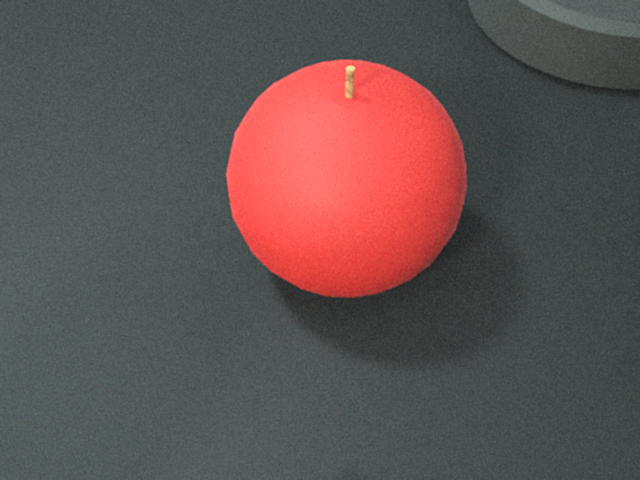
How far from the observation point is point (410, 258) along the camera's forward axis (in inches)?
9.56

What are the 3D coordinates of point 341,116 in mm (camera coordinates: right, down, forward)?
(6, -36, 232)

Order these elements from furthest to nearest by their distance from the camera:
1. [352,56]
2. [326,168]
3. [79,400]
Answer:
[352,56]
[79,400]
[326,168]

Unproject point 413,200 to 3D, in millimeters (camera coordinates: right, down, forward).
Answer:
(27, -12, 232)

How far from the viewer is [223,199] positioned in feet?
1.014

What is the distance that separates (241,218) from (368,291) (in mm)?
47

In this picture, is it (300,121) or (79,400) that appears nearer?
(300,121)

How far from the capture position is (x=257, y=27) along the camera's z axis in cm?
37.8

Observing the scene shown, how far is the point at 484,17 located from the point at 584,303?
0.505 ft

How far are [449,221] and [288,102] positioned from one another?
62 millimetres

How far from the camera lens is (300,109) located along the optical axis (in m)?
0.236

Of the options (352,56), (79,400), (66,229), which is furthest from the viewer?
(352,56)

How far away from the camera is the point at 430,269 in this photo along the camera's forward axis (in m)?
0.288

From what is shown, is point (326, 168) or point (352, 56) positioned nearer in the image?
point (326, 168)

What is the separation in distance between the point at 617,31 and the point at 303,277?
0.178 meters

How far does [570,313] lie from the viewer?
0.276 metres

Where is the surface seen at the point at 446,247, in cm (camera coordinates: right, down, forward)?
(4.7, 0.3, 29.4)

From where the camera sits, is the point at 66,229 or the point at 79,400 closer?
the point at 79,400

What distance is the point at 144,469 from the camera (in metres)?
0.240

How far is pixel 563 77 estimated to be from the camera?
348mm

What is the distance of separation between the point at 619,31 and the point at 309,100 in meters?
0.159

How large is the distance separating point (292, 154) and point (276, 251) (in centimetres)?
3.2

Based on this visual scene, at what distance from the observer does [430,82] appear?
35.3 centimetres
